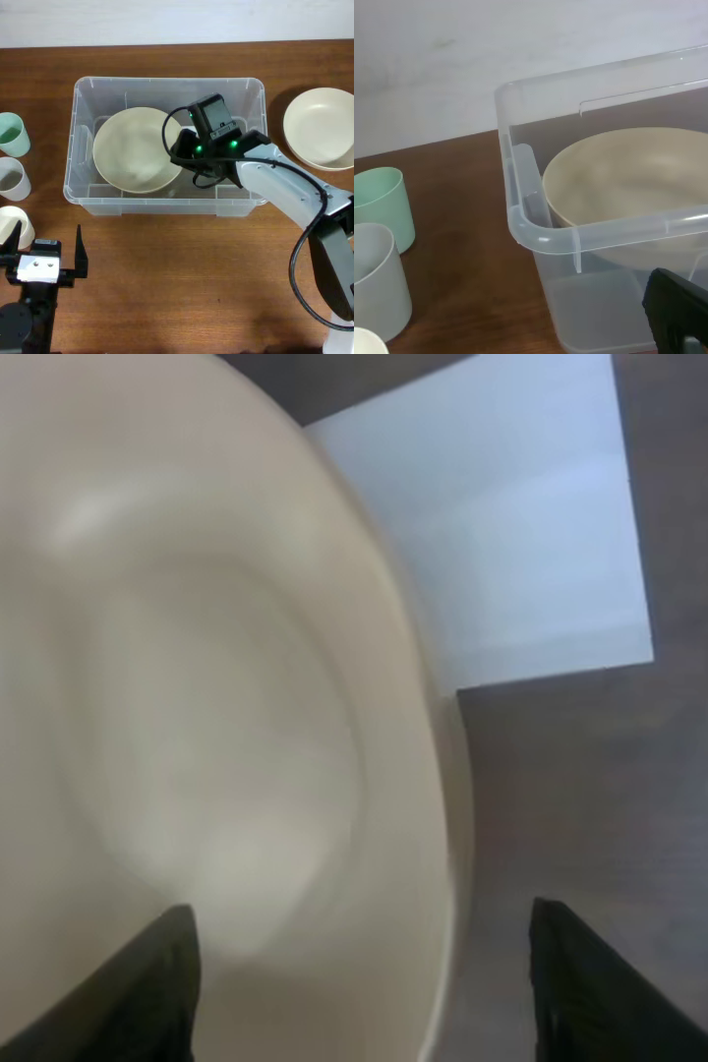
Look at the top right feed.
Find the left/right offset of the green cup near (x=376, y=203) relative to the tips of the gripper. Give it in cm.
Probably 11.2 cm left.
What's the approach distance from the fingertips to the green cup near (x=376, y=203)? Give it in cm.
That'd be 20.2 cm.
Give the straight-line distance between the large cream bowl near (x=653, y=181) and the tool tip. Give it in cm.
The gap is 32.3 cm.
